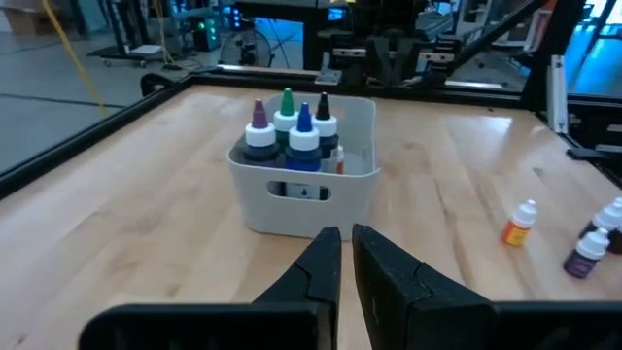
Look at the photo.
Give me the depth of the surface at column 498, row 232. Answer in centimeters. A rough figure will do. Somewhere near 33 cm.
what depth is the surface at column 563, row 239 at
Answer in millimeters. The depth is 323 mm.
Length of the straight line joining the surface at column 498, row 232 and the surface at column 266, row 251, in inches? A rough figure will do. 9 in or so.
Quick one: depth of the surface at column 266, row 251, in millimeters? Somewhere near 300 mm.
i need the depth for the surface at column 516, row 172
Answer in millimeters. 432 mm, roughly.
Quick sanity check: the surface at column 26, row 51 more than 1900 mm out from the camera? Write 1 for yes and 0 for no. 1
